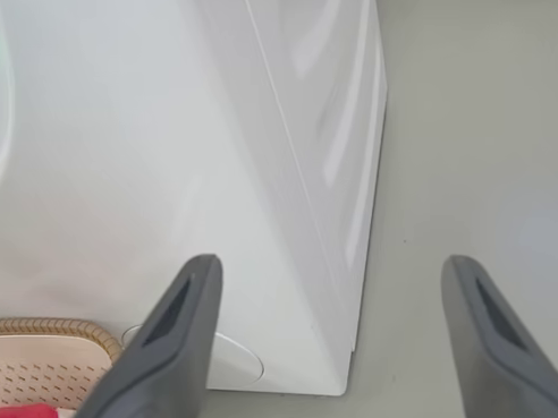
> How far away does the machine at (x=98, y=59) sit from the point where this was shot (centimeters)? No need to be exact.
22 centimeters
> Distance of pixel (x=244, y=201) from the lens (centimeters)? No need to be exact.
26 centimeters
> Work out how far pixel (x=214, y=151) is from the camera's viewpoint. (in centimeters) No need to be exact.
24 centimeters
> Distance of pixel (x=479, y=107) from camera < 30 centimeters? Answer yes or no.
No
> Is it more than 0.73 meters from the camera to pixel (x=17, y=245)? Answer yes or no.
No
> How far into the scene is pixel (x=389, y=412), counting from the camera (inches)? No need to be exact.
16 inches
